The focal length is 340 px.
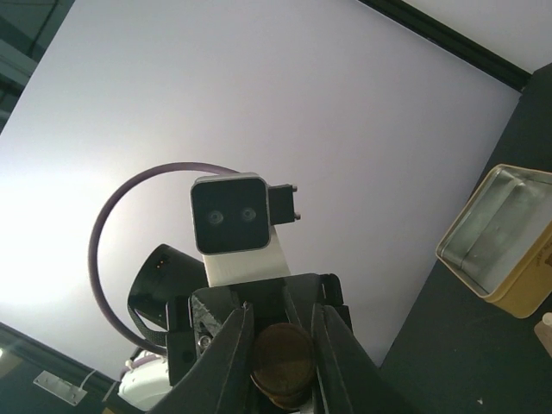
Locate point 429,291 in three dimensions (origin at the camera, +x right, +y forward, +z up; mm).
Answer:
(304, 652, -162)

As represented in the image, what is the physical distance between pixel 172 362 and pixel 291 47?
2.350 feet

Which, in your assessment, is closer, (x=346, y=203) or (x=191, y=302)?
(x=191, y=302)

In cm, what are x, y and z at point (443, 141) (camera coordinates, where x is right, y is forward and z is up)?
(38.6, 75.6, 15.1)

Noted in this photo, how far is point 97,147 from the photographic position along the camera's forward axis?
2.362 ft

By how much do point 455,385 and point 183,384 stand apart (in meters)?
0.55

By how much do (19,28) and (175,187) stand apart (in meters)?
2.50

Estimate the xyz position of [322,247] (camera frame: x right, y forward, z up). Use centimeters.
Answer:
(10.9, 74.6, -8.6)

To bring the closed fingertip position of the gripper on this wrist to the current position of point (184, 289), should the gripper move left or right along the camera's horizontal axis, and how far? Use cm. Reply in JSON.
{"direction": "left", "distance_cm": 6.9}

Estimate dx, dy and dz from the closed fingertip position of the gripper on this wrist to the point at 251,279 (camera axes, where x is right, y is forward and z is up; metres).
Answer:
(-0.015, 0.103, -0.008)

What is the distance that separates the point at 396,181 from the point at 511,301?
0.38m

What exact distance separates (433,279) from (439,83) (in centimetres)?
43.8

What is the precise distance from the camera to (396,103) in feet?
2.47

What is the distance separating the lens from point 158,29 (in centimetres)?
72.7

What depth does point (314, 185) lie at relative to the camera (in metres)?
0.75

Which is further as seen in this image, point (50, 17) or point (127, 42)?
point (50, 17)

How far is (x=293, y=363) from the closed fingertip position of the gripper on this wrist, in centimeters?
1.6

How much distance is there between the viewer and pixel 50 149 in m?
0.71

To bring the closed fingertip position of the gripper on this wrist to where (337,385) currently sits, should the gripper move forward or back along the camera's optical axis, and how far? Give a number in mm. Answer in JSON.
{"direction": "back", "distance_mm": 40}

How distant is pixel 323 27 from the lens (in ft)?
2.45

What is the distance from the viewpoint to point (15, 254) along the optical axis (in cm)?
71.4

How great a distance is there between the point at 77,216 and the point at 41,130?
0.20 m

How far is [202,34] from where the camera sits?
2.401ft

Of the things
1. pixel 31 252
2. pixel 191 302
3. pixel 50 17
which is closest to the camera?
pixel 191 302

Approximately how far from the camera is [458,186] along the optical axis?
2.480ft

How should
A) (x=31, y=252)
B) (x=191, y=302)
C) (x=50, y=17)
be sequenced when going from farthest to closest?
1. (x=50, y=17)
2. (x=31, y=252)
3. (x=191, y=302)

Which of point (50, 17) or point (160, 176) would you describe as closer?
point (160, 176)
